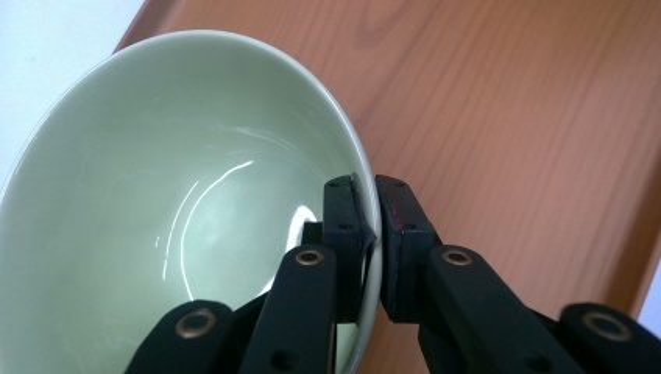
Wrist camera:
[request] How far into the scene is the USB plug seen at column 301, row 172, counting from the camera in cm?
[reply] I don't see any USB plug in this image.
